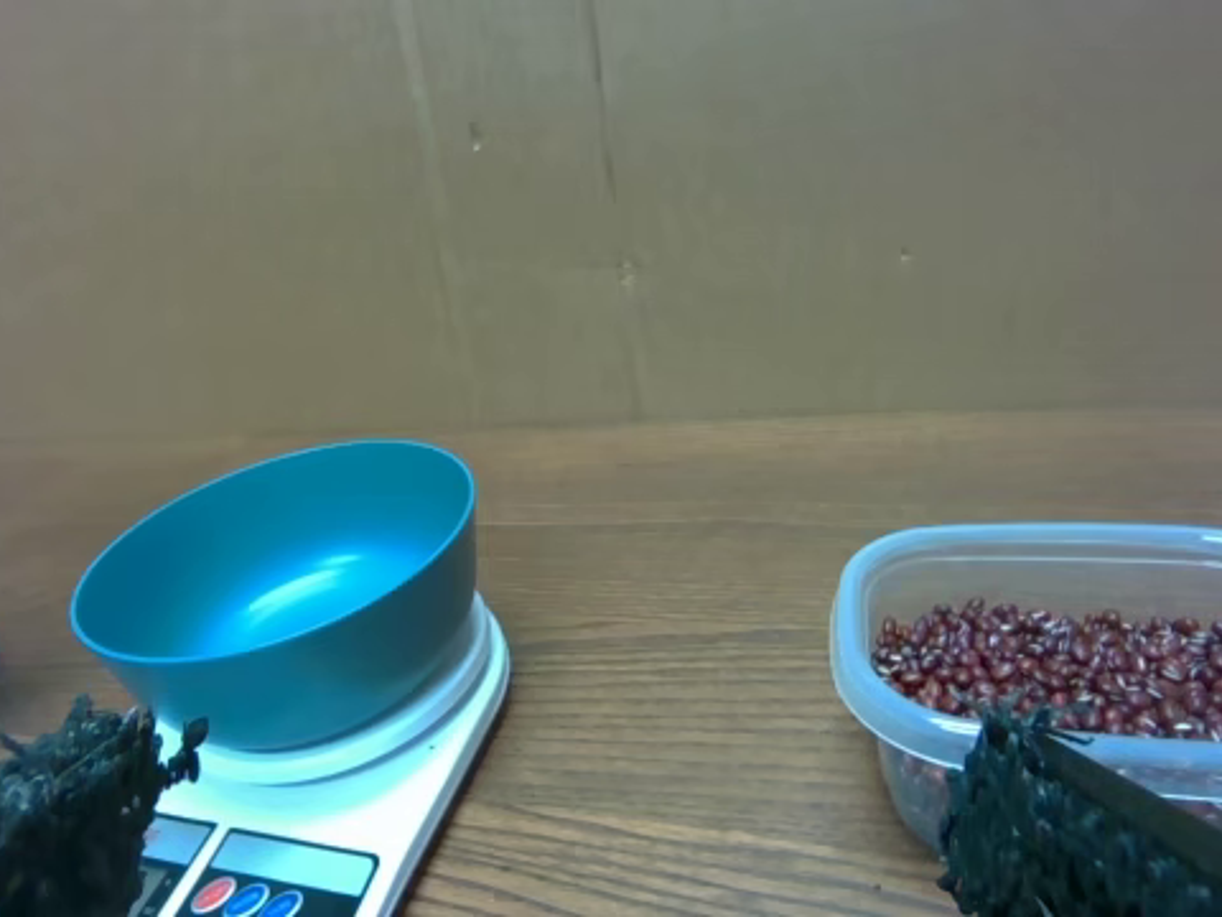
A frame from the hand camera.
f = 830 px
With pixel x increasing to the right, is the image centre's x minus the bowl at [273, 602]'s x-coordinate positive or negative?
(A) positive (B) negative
A
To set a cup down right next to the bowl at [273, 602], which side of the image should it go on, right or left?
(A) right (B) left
B
